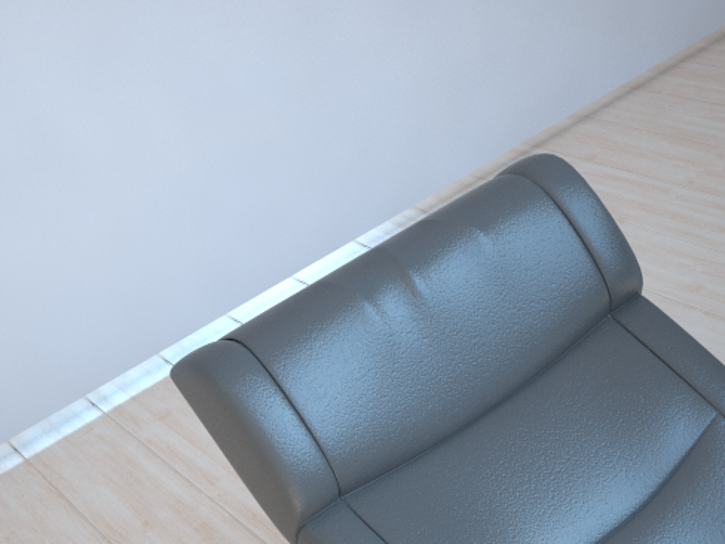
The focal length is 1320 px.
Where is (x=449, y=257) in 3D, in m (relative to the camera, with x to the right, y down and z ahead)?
(0.13, -0.02, 2.05)

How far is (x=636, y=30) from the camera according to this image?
15.3 ft

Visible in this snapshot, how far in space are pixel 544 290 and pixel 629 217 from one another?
6.28ft

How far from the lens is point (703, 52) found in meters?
4.86

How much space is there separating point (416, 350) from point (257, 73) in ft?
6.51

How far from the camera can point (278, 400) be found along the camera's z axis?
73.8 inches

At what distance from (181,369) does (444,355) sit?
0.40m

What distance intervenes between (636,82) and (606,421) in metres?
2.91

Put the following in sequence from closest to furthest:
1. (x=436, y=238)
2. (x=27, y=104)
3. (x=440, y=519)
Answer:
(x=440, y=519) → (x=436, y=238) → (x=27, y=104)

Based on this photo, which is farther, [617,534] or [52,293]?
[52,293]

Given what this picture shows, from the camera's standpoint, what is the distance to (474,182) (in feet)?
14.4

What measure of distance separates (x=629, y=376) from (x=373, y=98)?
2.15 m

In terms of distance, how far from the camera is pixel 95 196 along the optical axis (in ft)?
11.8

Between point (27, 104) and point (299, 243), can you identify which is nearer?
point (27, 104)

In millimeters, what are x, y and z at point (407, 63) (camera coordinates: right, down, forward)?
(142, -655, 4114)

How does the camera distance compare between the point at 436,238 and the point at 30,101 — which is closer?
the point at 436,238

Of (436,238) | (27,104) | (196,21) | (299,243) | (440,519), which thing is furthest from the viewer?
(299,243)

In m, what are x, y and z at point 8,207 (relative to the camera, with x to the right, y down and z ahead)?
(-0.94, -0.17, 3.47)

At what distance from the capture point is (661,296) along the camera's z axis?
351cm

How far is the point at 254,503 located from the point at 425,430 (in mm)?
1297

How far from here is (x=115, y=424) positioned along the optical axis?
3659 mm

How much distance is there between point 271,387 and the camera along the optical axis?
1.88 metres

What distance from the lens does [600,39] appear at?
4.57 m
